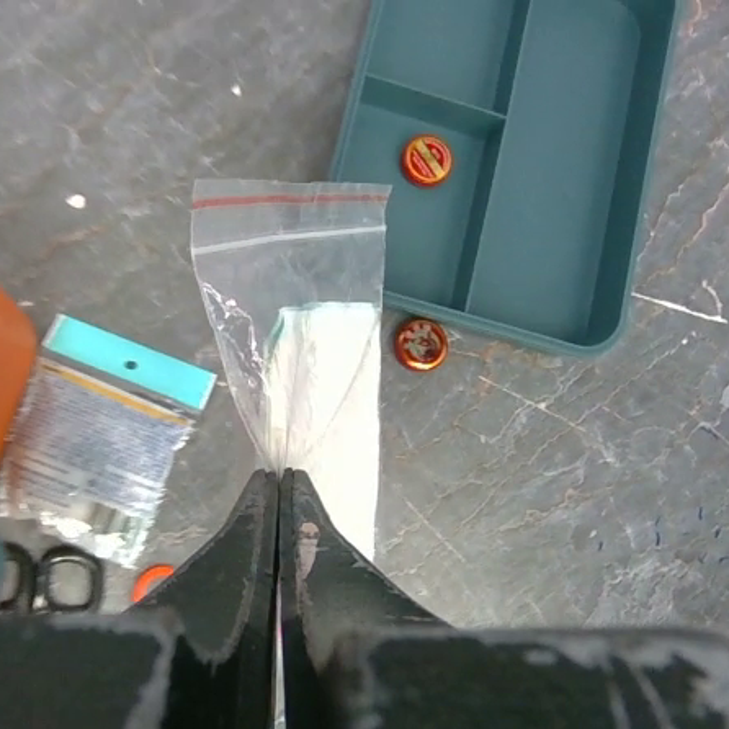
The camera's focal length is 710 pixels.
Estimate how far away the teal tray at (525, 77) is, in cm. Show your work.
True span: about 15.5 cm
Opposite edges: (341, 131), (648, 182)
Apparent span = sqrt((648 - 341)^2 + (182 - 131)^2) = 311 px
Distance = focal length * true span / apparent span = 710 * 15.5 / 311 = 35.4 cm
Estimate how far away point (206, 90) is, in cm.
35.3
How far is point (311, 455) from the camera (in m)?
0.159
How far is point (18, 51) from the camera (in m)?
0.343
